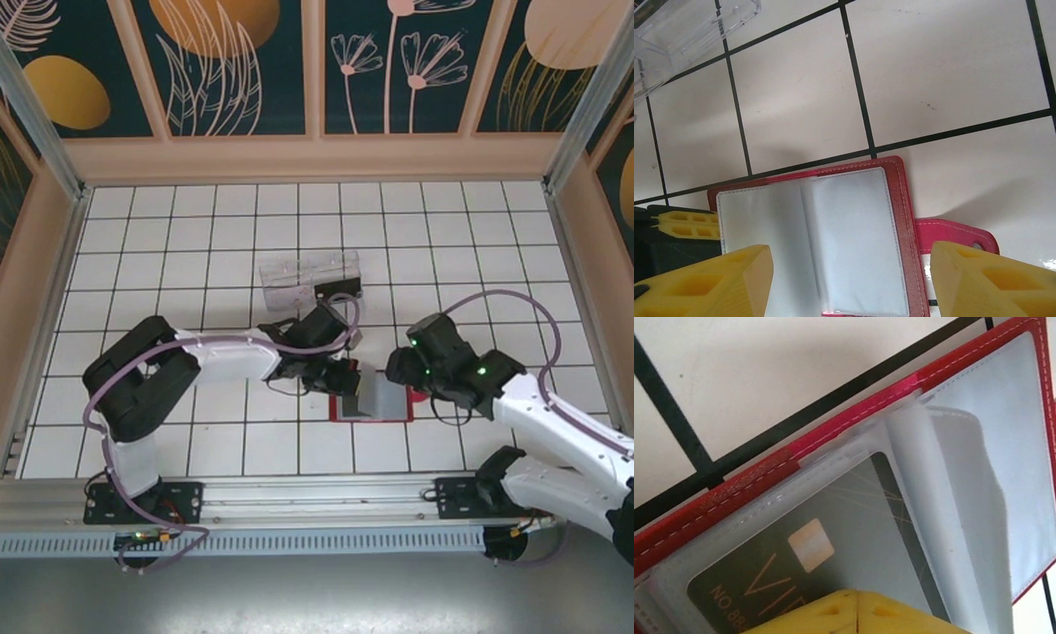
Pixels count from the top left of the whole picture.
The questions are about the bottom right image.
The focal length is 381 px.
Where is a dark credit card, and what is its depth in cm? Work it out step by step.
Pixel: (832, 551)
Edge pixels: (704, 616), (916, 534)
Span in pixels = √((916 − 704)² + (616 − 534)²) = 227 px
True span ≈ 6.1 cm
Distance from the camera = focal length × true span / span in pixels = 381 × 6.1 / 227 = 10.2 cm
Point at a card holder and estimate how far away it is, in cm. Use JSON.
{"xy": [641, 561], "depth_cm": 7.4}
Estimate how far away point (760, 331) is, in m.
0.083
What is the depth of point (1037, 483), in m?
0.142
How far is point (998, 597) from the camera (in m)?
0.142
